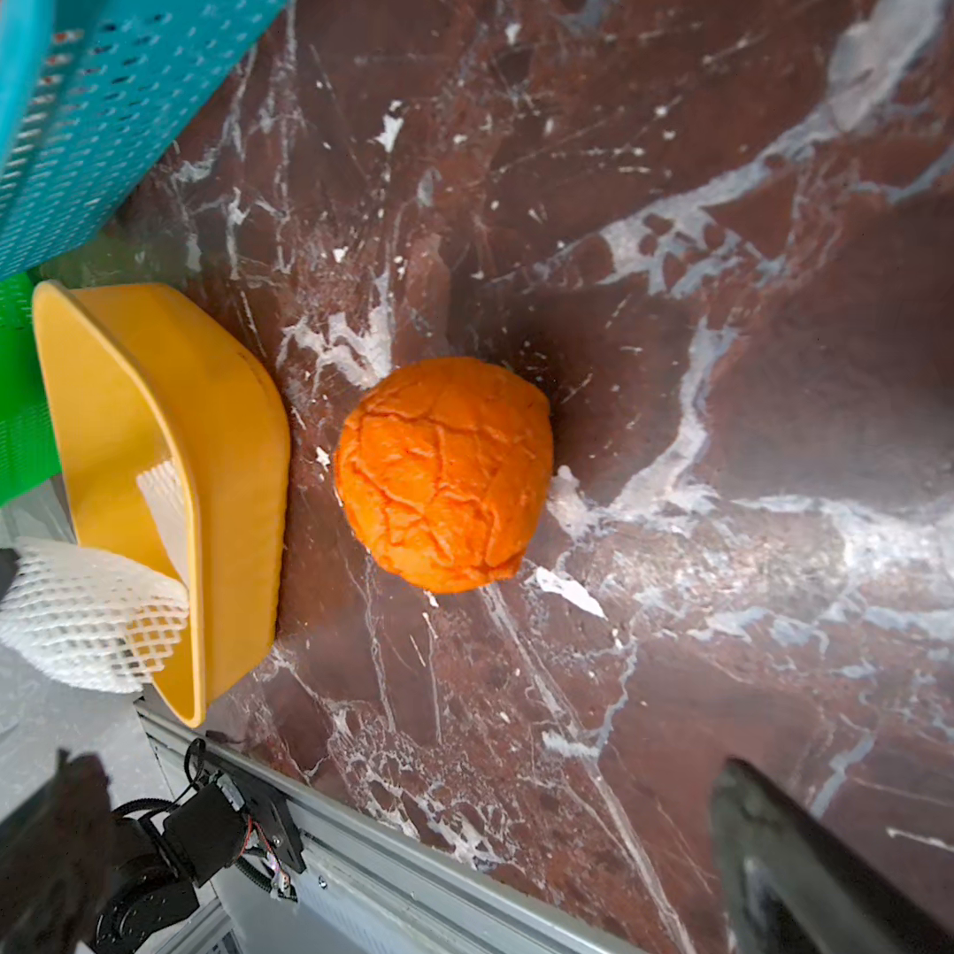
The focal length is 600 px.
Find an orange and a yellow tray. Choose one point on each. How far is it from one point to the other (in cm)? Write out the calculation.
Orange: pixel (443, 457), depth ≈ 15.9 cm
Yellow tray: pixel (160, 390), depth ≈ 24.8 cm
Difference across the image ≈ 11.4 cm
Depth difference = 24.8 − 15.9 = 8.9 cm
Total distance = √(difference across the image² + depth difference²) = √(11.4² + 8.9²) = 14.5 cm
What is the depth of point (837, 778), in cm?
16.3
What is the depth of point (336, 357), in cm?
25.7
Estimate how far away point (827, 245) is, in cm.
12.8
